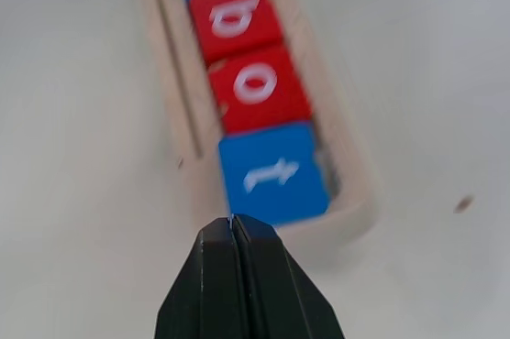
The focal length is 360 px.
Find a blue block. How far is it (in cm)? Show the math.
Location: (274, 182)
Edge pixels: (263, 131), (284, 223)
Apparent span = sqrt((284 - 263)^2 + (223 - 131)^2) = 94 px
Actual span: about 3.1 cm
Distance from the camera = focal length * actual span / apparent span = 360 * 3.1 / 94 = 11.9 cm
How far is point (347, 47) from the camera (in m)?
0.136
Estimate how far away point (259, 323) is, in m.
0.061
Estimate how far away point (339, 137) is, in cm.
12.5
